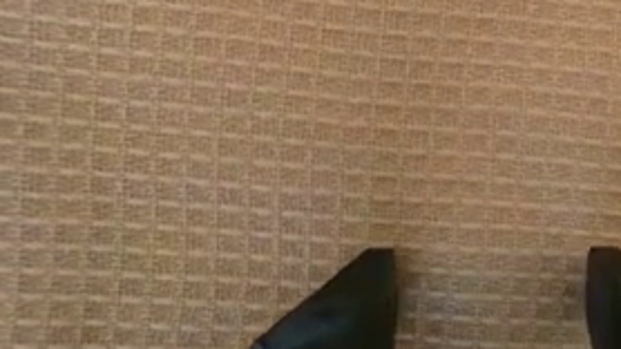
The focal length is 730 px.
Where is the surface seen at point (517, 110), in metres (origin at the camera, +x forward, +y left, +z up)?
(0.105, -0.031, 0.009)

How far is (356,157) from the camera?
0.106 meters

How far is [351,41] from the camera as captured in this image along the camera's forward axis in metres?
0.106

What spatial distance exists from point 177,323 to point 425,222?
1.51 inches

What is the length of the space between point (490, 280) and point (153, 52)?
2.32 inches

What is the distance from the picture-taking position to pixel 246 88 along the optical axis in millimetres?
107

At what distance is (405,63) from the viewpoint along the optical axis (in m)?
0.106

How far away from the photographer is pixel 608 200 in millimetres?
105

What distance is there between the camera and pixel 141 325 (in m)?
0.109

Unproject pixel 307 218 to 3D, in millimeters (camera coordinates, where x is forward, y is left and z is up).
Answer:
(107, 0, -6)

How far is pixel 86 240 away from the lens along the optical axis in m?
0.108

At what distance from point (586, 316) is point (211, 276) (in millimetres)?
56

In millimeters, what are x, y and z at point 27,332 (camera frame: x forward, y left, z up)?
(109, 39, -22)

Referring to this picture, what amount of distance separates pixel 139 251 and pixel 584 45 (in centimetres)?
7.2

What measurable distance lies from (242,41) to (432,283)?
1.75 inches

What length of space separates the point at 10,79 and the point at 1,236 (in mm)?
22

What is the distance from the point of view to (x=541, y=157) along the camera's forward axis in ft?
0.345

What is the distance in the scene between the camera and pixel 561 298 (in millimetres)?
106
